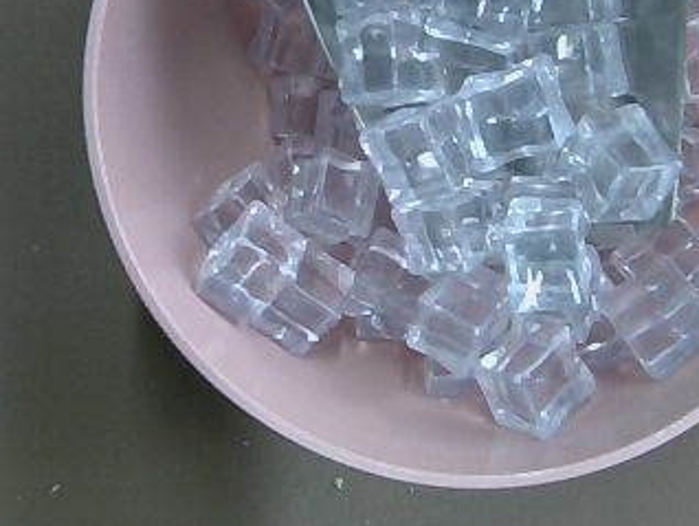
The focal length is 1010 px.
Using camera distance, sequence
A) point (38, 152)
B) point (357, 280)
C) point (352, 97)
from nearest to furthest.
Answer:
point (352, 97) < point (357, 280) < point (38, 152)

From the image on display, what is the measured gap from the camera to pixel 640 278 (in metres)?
0.29

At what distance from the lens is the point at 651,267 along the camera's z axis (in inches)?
11.25

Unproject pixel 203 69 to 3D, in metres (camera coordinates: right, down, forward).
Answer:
(-0.045, -0.060, 0.309)

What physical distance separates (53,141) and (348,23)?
136 millimetres

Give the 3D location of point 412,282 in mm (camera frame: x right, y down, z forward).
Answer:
(18, 6, 295)

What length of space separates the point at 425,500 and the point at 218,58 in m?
0.17

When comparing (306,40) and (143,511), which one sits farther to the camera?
(143,511)

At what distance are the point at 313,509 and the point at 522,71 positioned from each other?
0.18 metres

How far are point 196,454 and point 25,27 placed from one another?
160 mm

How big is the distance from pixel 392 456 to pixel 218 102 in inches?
4.84

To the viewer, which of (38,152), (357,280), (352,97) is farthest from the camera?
(38,152)

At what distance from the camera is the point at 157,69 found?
0.934 feet

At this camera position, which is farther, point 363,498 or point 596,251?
point 363,498

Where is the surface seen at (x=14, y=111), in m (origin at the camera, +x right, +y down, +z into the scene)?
(-0.117, -0.053, 0.350)

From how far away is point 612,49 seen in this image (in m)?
0.26

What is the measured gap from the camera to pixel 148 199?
10.96 inches

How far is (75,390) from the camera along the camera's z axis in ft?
1.18

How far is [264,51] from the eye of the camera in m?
0.32

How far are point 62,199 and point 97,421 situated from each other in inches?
3.09

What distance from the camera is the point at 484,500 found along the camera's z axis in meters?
0.36

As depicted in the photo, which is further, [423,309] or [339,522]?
[339,522]

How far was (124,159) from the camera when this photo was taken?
0.877ft
